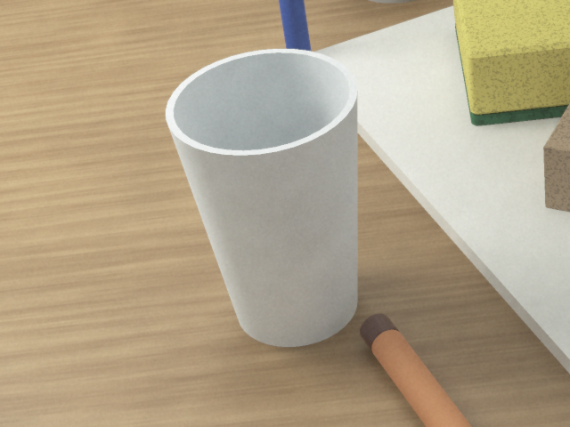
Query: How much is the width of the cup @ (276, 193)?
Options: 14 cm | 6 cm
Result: 6 cm
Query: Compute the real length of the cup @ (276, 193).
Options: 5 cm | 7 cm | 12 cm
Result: 12 cm
